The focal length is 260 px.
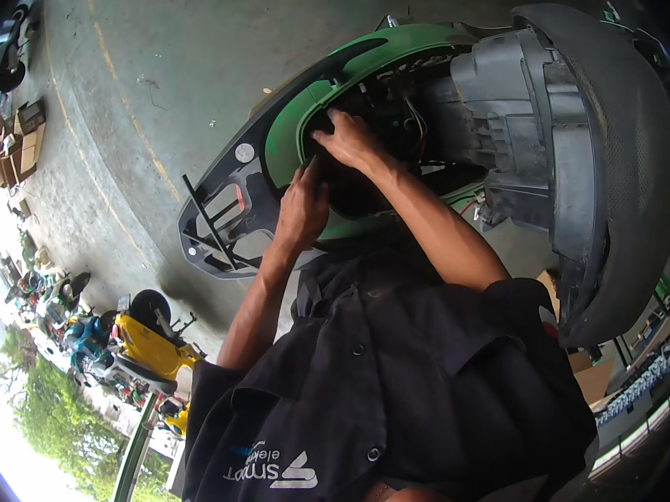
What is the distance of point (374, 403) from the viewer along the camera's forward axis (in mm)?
190

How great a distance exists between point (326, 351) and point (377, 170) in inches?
9.46

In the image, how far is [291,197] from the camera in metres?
0.361

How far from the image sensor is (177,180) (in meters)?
1.347

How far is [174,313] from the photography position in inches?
93.53

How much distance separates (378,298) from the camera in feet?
0.983

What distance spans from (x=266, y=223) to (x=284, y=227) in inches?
3.61

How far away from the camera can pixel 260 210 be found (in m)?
0.419

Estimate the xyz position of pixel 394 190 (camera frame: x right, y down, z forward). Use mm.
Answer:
(80, -81, 335)

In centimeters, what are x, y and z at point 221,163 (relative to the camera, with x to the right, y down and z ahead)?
(-18.5, -14.2, 37.5)

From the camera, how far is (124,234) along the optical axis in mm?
1740

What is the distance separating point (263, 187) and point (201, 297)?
6.231ft

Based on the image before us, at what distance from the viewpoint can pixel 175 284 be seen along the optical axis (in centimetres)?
203.6

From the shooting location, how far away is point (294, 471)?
0.151m

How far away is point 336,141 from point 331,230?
211 mm

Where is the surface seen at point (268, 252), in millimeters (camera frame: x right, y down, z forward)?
(-94, 2, 358)
